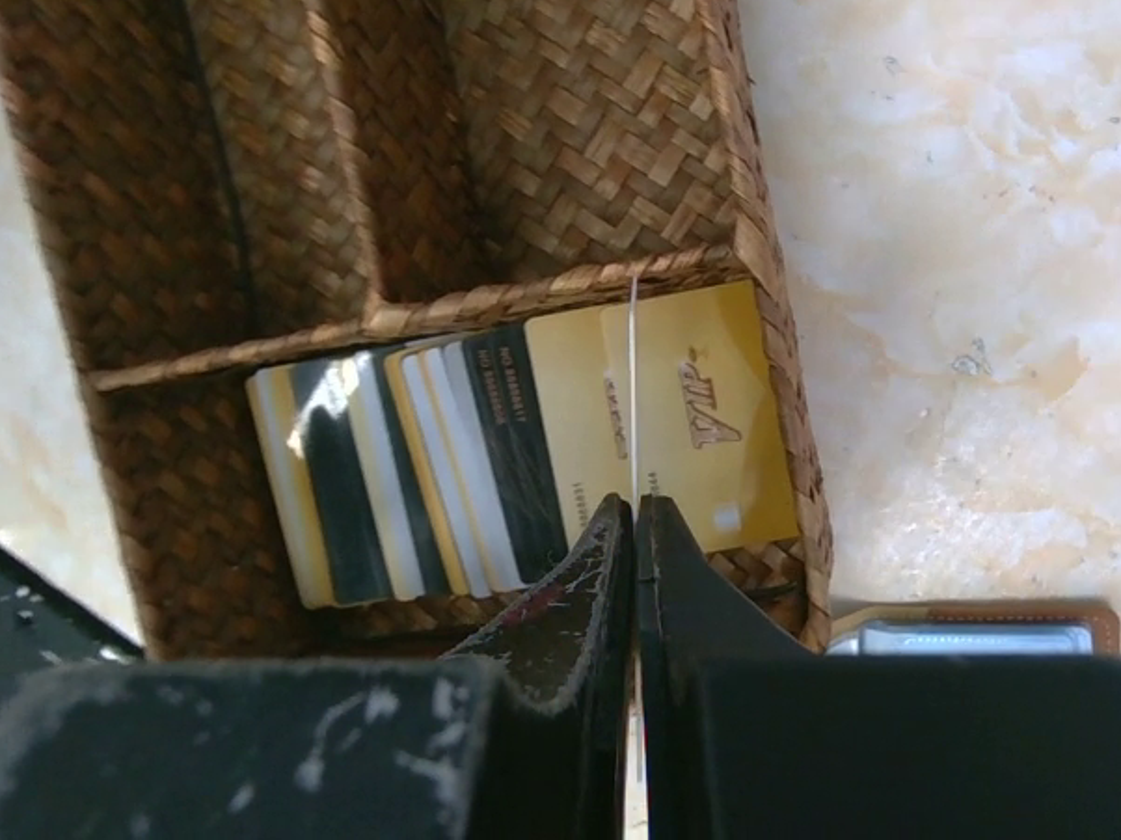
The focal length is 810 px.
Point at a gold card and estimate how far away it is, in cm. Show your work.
Location: (710, 444)
Opposite edges: (683, 292), (728, 547)
Apparent span = sqrt((728 - 683)^2 + (547 - 292)^2) = 259 px
Physical span ≈ 8.6 cm
Distance from the camera = focal length * physical span / apparent span = 810 * 8.6 / 259 = 26.9 cm
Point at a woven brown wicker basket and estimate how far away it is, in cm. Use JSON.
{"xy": [369, 142], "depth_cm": 20.8}
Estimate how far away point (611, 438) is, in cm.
26.5
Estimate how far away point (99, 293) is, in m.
0.229
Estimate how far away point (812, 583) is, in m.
0.215
